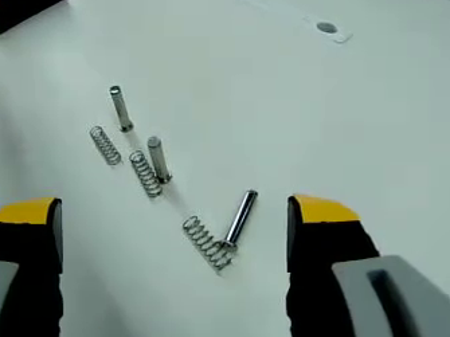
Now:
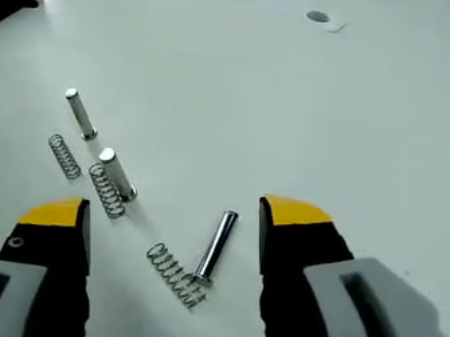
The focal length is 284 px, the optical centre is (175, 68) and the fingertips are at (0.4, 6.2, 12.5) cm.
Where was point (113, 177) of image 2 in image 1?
[154, 162]
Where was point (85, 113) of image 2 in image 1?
[124, 106]
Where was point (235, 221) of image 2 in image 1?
[255, 199]
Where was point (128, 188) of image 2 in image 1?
[165, 172]
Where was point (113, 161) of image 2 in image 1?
[158, 147]
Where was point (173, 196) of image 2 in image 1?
[203, 179]
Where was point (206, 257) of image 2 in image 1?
[231, 227]
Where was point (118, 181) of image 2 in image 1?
[159, 165]
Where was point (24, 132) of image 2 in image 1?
[63, 123]
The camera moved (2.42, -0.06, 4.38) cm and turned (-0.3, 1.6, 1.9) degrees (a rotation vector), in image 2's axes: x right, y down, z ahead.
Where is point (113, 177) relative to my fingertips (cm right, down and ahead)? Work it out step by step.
Match in image 1: (154, 162)
Lens distortion: too large to triangulate
Depth by eye ≈ 19.4 cm
Right of the camera ≈ -4.6 cm
Down from the camera ≈ 8.1 cm
From the fingertips = (right, down, depth) − fingertips = (-4.6, 8.1, 19.4) − (0.4, 6.2, 12.5) = (-5.0, 1.9, 6.9) cm
If I closed now, would that point be between the fingertips? no
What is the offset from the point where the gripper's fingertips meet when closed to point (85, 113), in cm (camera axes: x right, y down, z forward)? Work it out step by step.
Match in image 1: (124, 106)
Lens distortion: too large to triangulate
Depth by eye ≈ 26.1 cm
Right of the camera ≈ -8.7 cm
Down from the camera ≈ 4.4 cm
From the fingertips = (right, down, depth) − fingertips = (-8.7, 4.4, 26.1) − (0.4, 6.2, 12.5) = (-9.1, -1.8, 13.6) cm
If I closed now, would that point be between the fingertips? no
